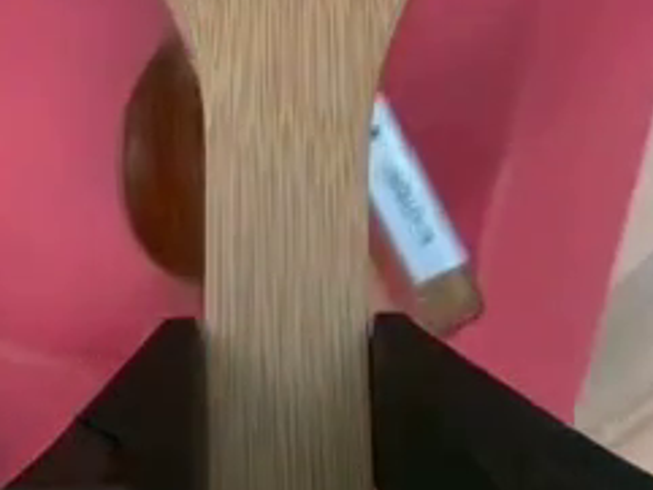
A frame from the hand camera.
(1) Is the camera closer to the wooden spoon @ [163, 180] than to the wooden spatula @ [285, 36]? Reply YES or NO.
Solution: NO
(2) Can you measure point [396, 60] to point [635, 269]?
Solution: roughly 85 mm
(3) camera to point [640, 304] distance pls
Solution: roughly 245 mm
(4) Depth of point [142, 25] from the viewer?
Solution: roughly 231 mm
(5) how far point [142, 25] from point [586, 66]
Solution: roughly 117 mm
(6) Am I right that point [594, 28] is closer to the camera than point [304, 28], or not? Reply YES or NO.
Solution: NO
